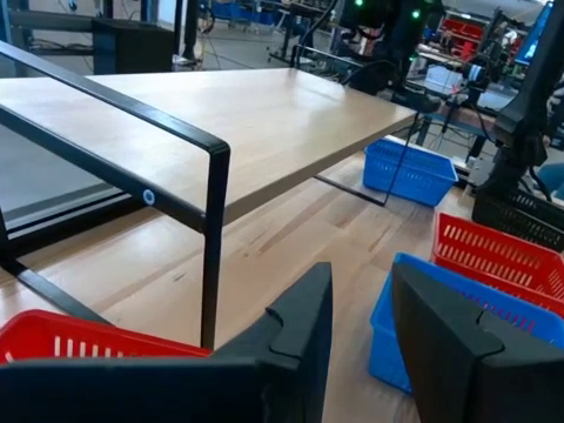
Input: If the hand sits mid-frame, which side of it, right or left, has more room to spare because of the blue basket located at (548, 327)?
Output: left
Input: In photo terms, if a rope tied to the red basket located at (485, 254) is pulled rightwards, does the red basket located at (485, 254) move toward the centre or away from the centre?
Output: away from the centre
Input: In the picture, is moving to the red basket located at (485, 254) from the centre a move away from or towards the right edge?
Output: towards
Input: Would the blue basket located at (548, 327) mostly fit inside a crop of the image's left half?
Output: no
